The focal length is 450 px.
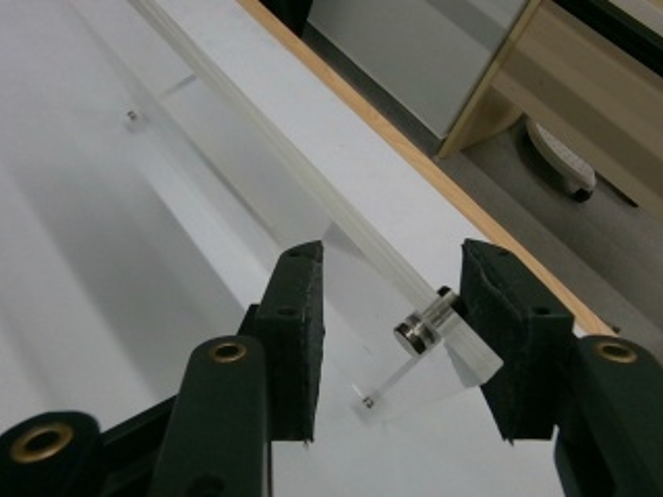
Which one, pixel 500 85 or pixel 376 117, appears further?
pixel 500 85

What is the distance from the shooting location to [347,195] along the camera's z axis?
16.63 inches

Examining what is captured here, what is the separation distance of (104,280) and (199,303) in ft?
0.201

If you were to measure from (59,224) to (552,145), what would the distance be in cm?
180.9

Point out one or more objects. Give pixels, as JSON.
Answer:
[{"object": "small metal standoff", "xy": [427, 319]}]

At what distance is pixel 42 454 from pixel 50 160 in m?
0.351

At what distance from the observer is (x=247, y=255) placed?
13.54 inches

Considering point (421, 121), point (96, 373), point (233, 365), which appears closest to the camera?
point (233, 365)

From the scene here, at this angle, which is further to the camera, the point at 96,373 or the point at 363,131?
the point at 363,131

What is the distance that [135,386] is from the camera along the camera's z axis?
26.3 cm

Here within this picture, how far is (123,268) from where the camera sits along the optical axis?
0.307 m

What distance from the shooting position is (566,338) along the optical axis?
0.072 meters

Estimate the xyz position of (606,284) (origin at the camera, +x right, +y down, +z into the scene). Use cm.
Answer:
(92.3, 12.2, 146.2)

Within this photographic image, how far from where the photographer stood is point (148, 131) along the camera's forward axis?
39.6 cm

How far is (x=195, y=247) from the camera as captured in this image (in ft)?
1.100

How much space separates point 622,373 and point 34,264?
323 millimetres

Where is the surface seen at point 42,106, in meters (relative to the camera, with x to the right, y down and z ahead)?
(-0.235, -0.116, 0.376)

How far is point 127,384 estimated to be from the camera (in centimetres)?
26.2
